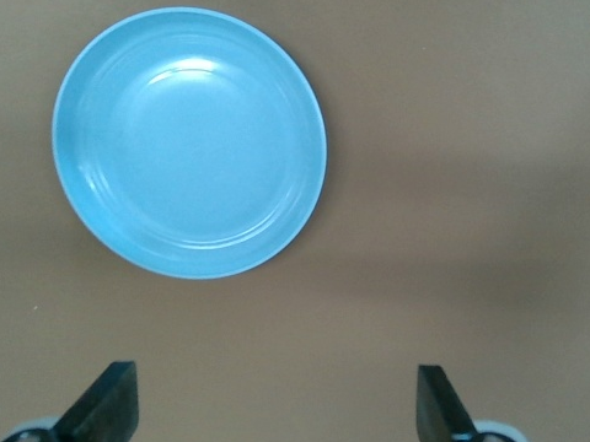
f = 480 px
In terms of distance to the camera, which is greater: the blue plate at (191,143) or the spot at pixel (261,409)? the spot at pixel (261,409)
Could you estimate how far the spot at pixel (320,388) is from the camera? 433mm
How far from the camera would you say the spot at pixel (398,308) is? 406mm
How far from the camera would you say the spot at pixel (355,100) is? 355mm
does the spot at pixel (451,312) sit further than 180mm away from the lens yes
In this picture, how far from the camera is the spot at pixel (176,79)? 351mm
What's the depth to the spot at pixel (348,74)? 350mm
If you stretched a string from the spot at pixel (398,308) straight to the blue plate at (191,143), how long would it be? 219mm
